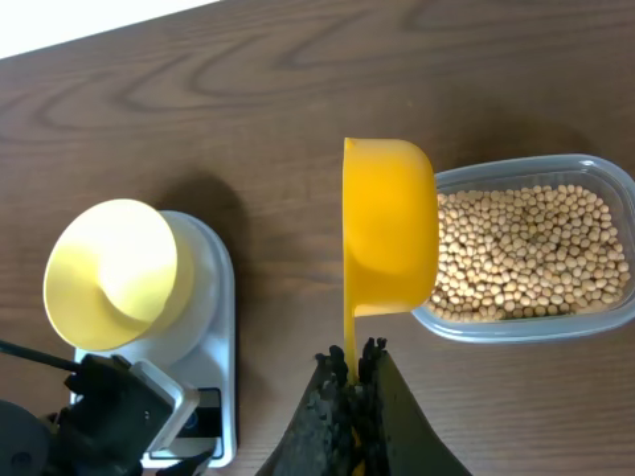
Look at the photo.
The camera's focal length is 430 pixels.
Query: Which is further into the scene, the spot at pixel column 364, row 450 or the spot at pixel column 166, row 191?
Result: The spot at pixel column 166, row 191
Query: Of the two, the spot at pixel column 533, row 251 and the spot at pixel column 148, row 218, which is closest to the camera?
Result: The spot at pixel column 533, row 251
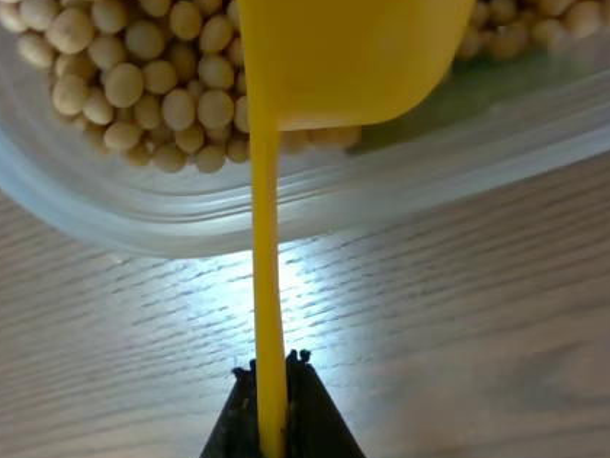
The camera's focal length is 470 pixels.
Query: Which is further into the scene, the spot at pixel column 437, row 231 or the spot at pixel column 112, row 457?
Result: The spot at pixel column 112, row 457
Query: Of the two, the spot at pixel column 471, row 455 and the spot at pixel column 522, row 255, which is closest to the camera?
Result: The spot at pixel column 522, row 255
